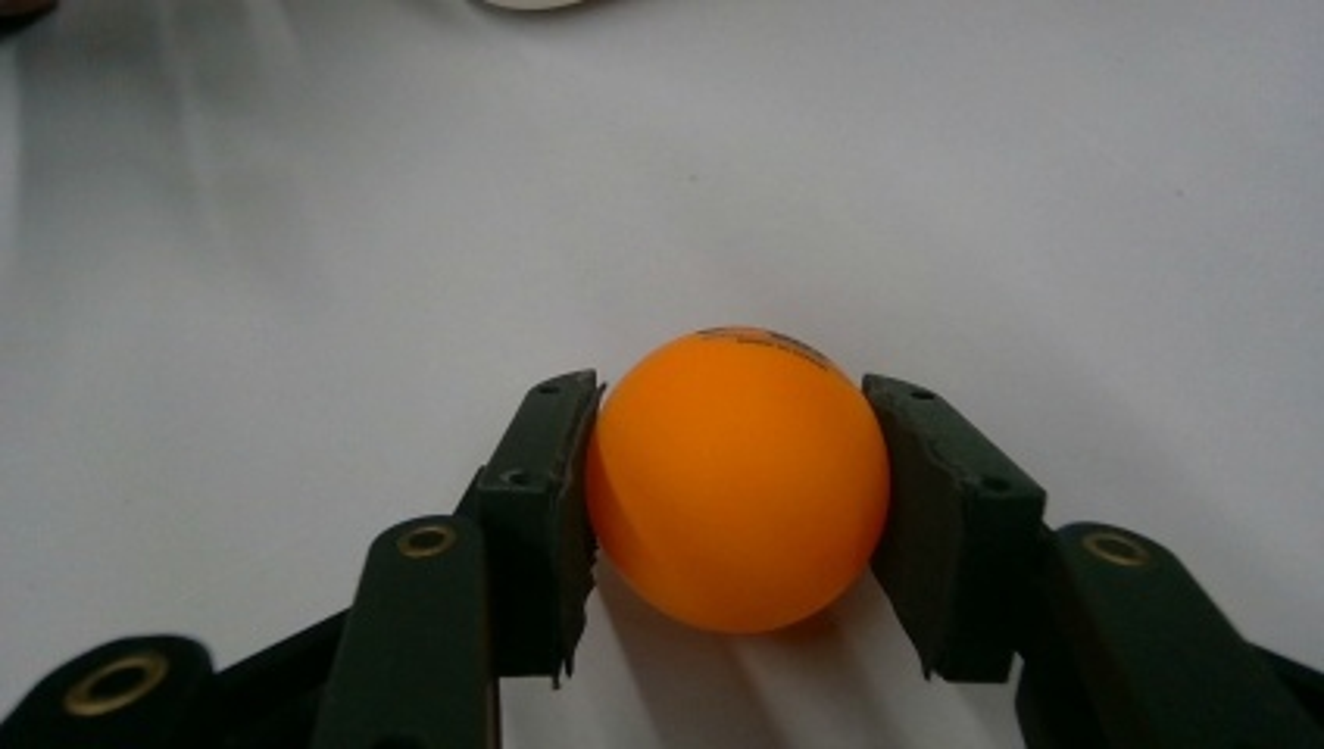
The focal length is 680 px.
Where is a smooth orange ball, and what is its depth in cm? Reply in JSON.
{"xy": [738, 450], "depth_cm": 6.4}
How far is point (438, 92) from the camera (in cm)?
18.0
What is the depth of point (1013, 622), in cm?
6.7
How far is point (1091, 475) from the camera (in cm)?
11.2
